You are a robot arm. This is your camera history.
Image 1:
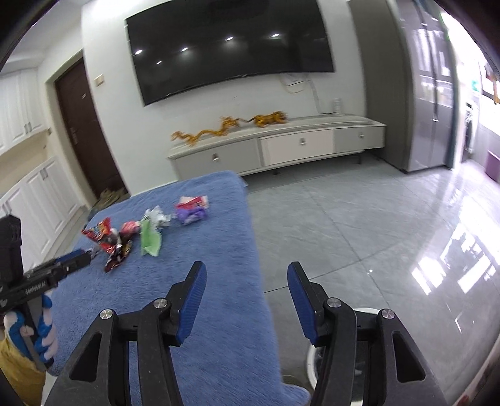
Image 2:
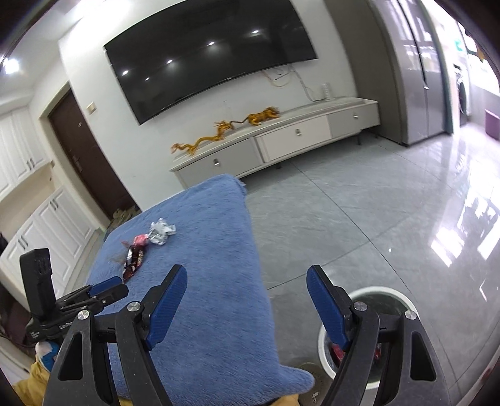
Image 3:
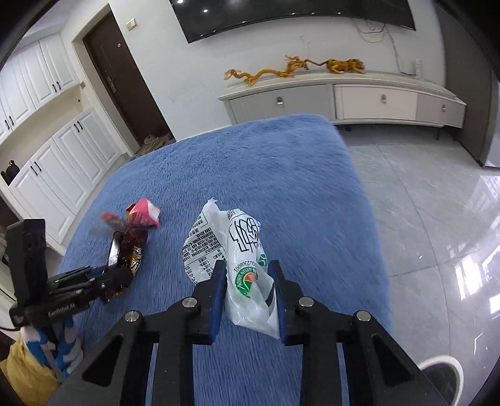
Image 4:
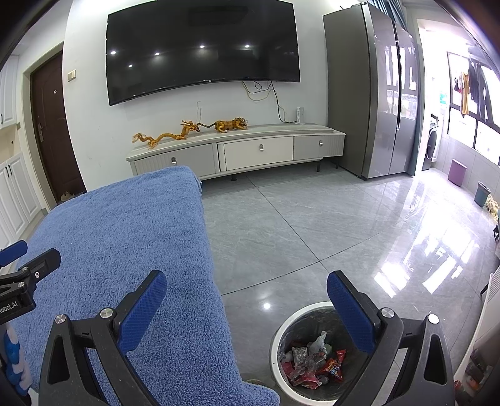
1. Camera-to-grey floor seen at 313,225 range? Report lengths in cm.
106.1 cm.
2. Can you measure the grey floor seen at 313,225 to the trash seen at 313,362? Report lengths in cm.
80.4 cm.
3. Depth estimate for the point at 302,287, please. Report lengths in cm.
73.3 cm.
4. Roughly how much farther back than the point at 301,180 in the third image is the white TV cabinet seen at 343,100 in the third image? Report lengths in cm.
63.2 cm.
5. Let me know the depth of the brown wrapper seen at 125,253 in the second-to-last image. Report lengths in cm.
18.6 cm.
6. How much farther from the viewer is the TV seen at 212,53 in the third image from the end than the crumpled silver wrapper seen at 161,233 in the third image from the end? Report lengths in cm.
58.6 cm.
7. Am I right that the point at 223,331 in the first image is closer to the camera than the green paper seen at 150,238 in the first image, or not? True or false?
True.
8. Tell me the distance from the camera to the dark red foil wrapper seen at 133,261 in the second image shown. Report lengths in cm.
41.4 cm.
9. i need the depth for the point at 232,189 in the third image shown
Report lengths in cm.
24.3 cm.
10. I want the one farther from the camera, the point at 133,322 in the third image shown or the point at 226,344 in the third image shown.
The point at 226,344 in the third image shown.
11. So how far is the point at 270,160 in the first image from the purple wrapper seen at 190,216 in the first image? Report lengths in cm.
108.8 cm.
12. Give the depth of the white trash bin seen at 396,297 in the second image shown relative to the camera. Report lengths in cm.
32.5 cm.
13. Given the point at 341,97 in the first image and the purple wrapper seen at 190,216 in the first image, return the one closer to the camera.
The purple wrapper seen at 190,216 in the first image.
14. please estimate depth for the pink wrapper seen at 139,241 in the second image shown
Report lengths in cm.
46.0 cm.
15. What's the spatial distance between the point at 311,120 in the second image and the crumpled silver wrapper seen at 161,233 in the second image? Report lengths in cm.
132.4 cm.
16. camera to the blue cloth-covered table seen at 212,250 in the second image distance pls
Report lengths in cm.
37.4 cm.
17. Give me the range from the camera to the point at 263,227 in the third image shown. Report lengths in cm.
19.1 cm.
